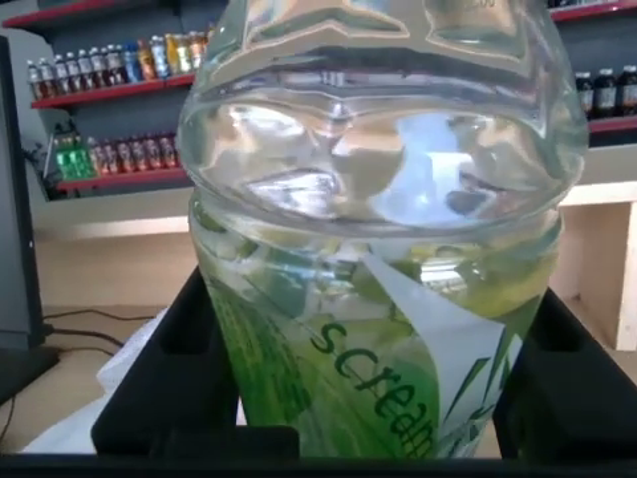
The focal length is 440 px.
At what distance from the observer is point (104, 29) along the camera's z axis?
1.980 meters

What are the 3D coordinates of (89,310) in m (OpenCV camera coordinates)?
(-0.337, 0.105, 0.644)

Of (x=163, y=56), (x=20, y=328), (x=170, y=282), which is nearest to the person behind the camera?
(x=20, y=328)

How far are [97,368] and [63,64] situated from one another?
1.755 m

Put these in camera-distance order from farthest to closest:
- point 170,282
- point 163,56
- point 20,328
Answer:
point 163,56, point 170,282, point 20,328

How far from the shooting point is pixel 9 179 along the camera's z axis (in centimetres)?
37.3

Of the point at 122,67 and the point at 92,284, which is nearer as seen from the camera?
the point at 92,284

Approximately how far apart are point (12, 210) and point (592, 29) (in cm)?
192.6

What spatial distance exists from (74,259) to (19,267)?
0.265 m

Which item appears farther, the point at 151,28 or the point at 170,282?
the point at 151,28

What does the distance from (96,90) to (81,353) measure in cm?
163.0

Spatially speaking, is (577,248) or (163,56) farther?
(163,56)

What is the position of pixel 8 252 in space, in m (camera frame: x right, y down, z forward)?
(-0.272, 0.012, 0.384)

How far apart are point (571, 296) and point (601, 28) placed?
5.217 ft

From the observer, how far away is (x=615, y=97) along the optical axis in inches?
59.74

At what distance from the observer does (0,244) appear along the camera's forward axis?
38.5cm

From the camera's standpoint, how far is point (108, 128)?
6.826 ft

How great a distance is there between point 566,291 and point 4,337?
1.883 feet

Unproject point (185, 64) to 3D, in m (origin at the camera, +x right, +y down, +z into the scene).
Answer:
(-0.540, -0.709, 1.768)

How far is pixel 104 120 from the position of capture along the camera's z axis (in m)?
2.065

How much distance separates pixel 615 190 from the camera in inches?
13.58

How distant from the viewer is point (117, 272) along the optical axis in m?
0.625

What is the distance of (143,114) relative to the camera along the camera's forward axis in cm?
202.7
